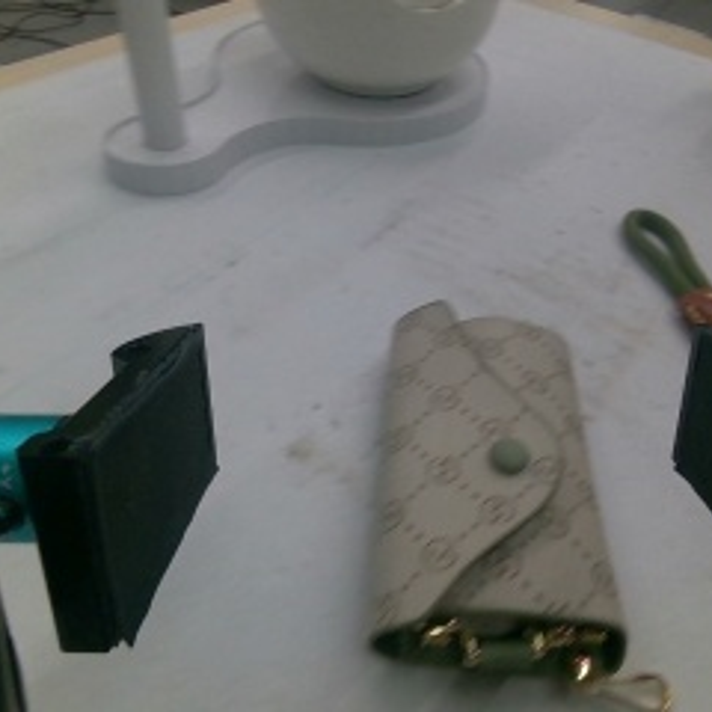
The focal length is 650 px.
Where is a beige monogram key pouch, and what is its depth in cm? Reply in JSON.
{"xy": [496, 582], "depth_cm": 15.2}
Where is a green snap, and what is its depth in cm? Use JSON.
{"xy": [508, 452], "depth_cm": 16.9}
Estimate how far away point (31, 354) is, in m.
0.223
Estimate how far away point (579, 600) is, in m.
0.151
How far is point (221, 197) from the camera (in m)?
0.301
